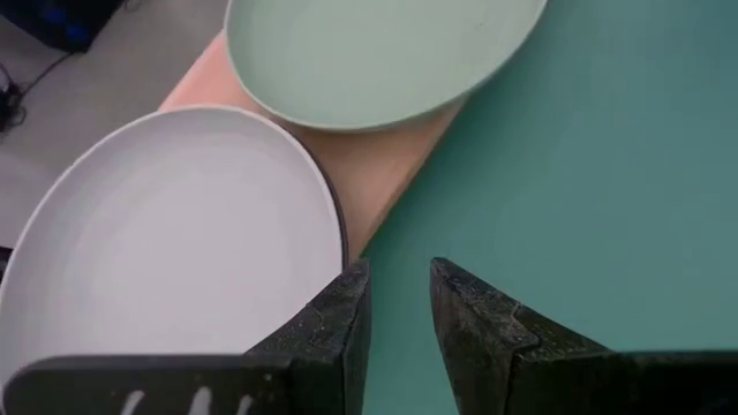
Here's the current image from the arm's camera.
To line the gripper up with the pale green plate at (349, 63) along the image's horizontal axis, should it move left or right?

left

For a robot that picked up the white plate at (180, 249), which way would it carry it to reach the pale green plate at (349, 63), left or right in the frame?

right

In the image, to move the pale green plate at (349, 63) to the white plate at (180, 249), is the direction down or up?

down

